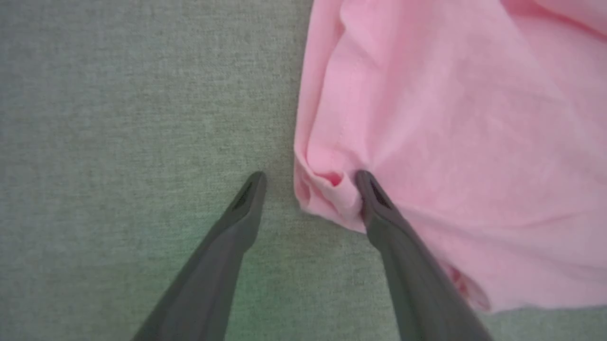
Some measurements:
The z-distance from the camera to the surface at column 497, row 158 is 10cm.
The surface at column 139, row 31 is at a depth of 9cm.
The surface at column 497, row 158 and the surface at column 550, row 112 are 3cm apart.
